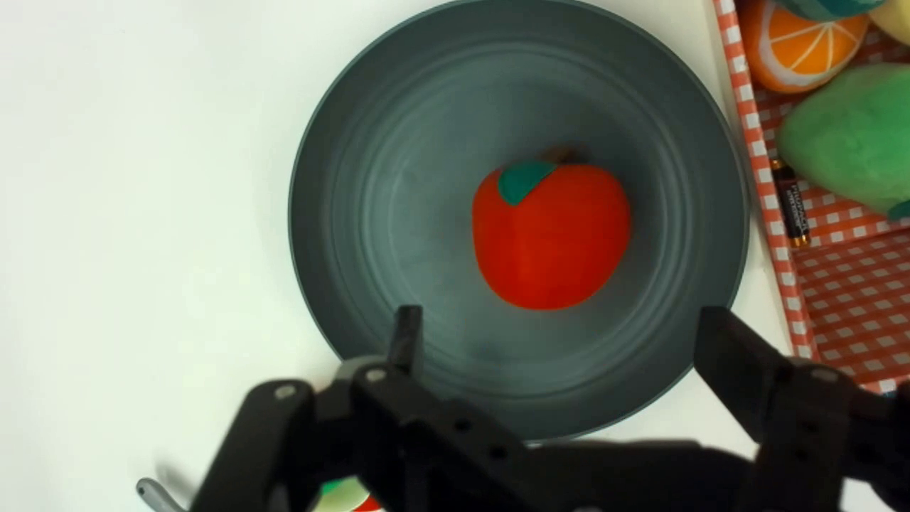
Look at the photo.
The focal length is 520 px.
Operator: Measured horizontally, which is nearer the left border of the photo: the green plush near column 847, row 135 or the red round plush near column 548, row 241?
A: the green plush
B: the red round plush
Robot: B
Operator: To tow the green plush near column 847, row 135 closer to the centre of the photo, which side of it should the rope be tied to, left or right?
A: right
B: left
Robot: B
